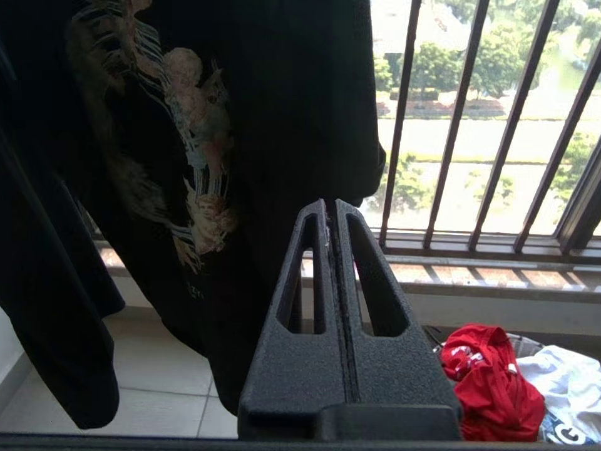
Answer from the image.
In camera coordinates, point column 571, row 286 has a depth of 1190 mm.
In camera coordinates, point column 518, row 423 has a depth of 728 mm.
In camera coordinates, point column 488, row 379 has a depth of 779 mm.
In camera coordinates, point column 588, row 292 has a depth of 1175 mm.
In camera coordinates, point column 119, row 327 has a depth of 1409 mm.
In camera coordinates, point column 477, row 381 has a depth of 782 mm.
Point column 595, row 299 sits 1181 mm from the camera.
